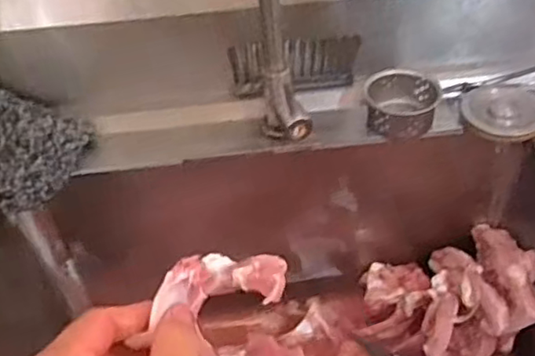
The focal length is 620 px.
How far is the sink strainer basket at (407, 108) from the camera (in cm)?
61.7
